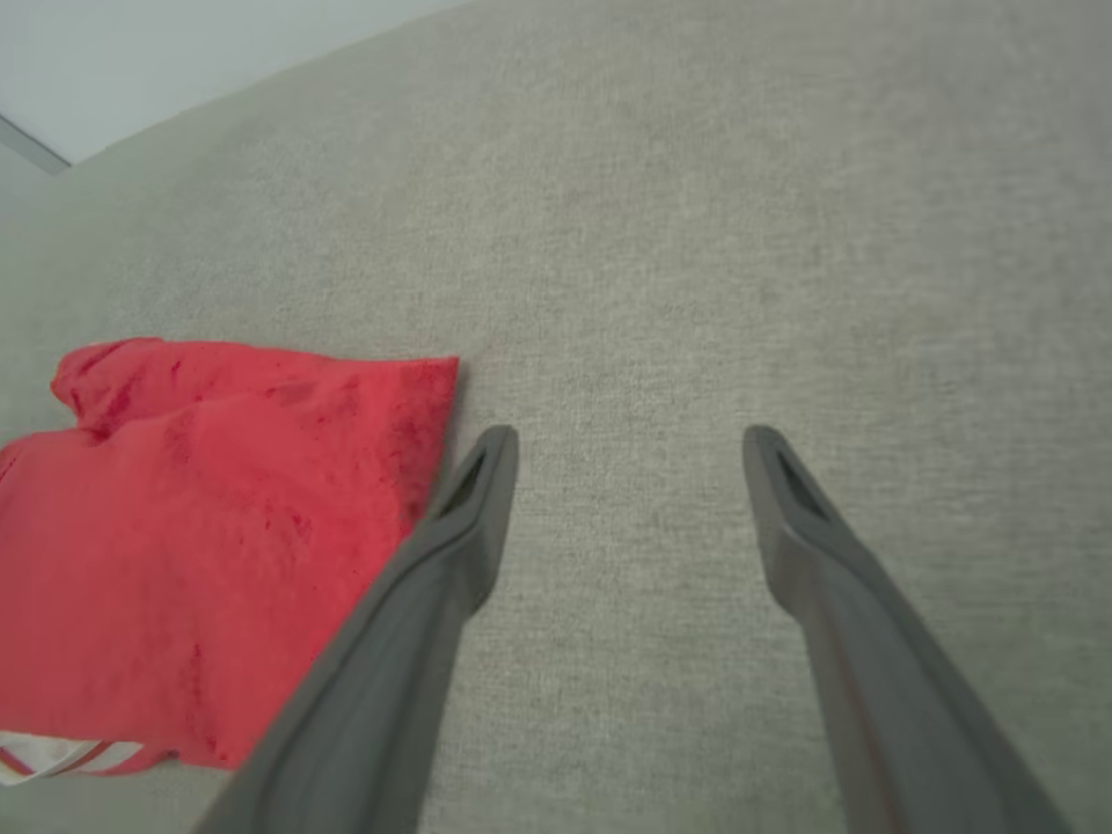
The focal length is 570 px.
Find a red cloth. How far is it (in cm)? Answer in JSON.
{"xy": [143, 563], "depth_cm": 18.3}
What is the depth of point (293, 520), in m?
0.183
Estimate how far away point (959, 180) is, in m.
0.181
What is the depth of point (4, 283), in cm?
41.6
